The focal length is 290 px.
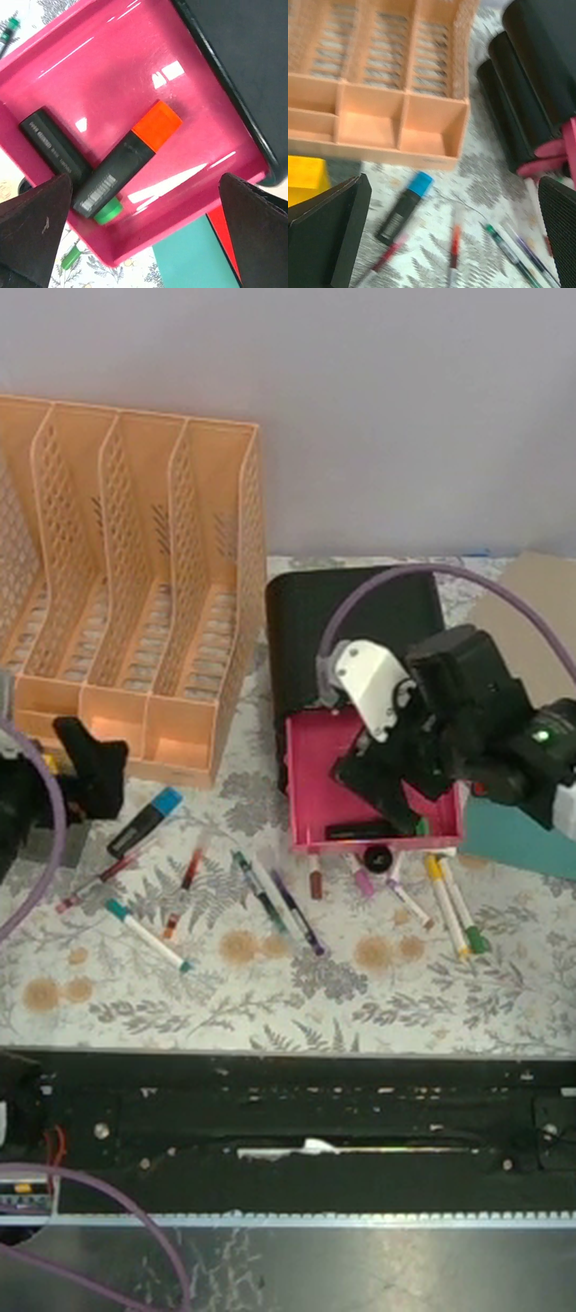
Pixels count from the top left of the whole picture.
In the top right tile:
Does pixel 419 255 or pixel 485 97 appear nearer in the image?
pixel 419 255

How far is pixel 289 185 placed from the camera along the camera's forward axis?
280 millimetres

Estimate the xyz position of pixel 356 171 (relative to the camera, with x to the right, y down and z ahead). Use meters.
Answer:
(-0.100, 0.036, 0.402)

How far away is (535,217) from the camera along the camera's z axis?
1.393ft

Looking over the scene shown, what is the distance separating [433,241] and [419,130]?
16.5cm

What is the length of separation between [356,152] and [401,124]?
69 millimetres

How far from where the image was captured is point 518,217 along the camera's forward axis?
0.420 metres

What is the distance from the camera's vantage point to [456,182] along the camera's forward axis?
42.9cm

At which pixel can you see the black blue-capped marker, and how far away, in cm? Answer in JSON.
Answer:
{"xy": [404, 207], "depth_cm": 38.2}

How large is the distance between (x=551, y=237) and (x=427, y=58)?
1.499ft

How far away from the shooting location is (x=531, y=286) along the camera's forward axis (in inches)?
14.85

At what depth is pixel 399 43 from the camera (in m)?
0.533

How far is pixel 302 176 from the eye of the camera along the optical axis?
0.285 metres

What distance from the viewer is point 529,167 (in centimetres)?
41.5

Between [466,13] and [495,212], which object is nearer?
[495,212]

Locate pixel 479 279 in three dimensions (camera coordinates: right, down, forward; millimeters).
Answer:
(62, 174, 371)

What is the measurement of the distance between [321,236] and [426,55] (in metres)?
0.473

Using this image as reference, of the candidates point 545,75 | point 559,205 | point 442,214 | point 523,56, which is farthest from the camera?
point 442,214
